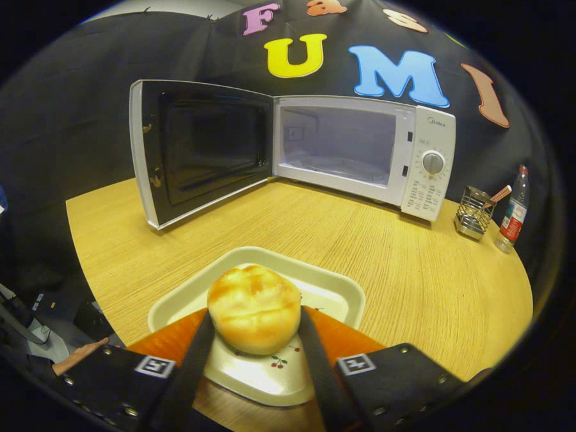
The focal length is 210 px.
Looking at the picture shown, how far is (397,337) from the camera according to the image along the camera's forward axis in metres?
0.14

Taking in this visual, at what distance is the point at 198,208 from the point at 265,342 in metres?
0.26

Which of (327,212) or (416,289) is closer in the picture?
(416,289)

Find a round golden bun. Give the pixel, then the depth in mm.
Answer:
[254, 307], 107 mm

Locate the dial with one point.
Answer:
(433,162)

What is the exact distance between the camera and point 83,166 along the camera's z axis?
49.9cm

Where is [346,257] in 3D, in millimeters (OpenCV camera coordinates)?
(72, 56, 243)

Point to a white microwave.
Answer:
(363, 153)

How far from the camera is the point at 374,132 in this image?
0.36m

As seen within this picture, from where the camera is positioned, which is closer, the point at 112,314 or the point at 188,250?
the point at 112,314

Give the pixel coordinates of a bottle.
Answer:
[513,211]

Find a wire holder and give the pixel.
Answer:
(473, 212)

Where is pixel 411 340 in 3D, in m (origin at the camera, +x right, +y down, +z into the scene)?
(0.119, 0.123, 0.132)

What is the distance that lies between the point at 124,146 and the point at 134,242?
2.404 ft

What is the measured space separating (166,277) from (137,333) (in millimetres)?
78

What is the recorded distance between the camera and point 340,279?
182 mm

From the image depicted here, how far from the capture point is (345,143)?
0.41 m

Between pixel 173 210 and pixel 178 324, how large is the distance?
202 millimetres

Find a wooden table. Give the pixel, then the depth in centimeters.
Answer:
(404, 265), 23.5 centimeters

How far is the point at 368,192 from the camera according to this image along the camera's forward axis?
0.41m

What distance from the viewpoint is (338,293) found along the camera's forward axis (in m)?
0.18

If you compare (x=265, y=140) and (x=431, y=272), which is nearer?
(x=431, y=272)

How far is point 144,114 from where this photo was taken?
0.17 meters
